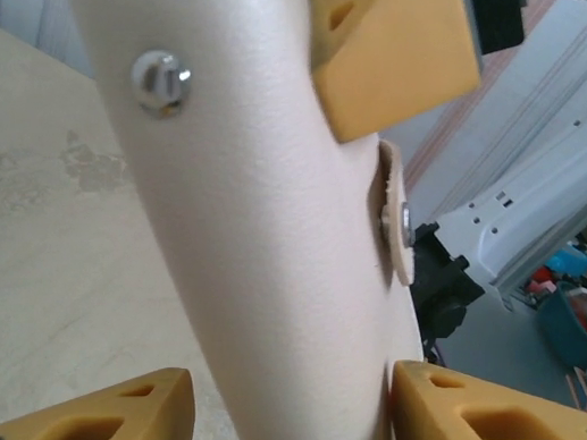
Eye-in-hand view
Question: Say how far the surface at (158, 433) is from the card holder located at (266, 246). Measure in inches.
Answer: 1.4

Question: Distance of the surface at (379, 304) from the lens? Measure in inches.
Answer: 3.5

Question: In terms of distance to the camera, which is greater: the surface at (44, 96) or the surface at (506, 25)?
Answer: surface at (44, 96)

Question: What's the depth of the card holder located at (266, 246) in this frame? Measure in inches.
Answer: 2.3

Question: Could you tell me how far apart the surface at (379, 304) and the surface at (485, 5) really are? Measure in inches.
Answer: 3.8

Question: what depth is the surface at (310, 252) at
Measure in inches.
Answer: 2.5

Question: Any idea how far the surface at (399, 396) is from the surface at (506, 25)? Measure in inches.
Answer: 4.4

Question: Which is the more faraway one, the surface at (399, 396) or the surface at (485, 5)?
Answer: surface at (485, 5)

